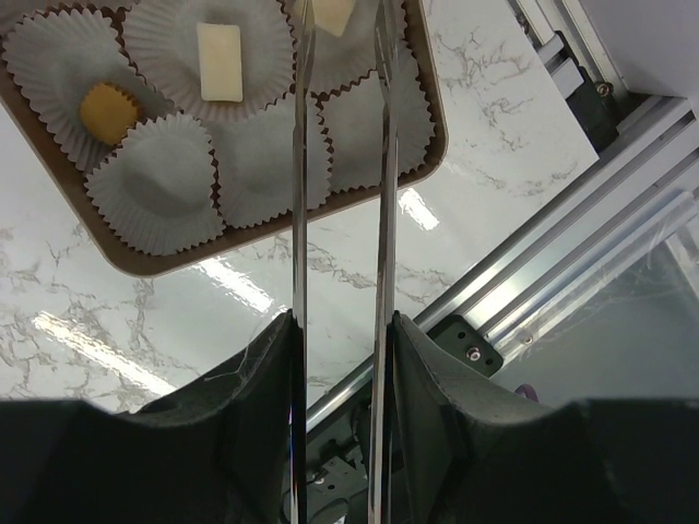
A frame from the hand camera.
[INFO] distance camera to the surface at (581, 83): 29.0 cm
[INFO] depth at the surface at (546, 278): 33.2 cm
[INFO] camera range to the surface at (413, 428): 10.0 cm
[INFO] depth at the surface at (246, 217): 24.8 cm
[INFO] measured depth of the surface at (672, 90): 28.9 cm
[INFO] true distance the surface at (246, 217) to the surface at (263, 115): 5.8 cm
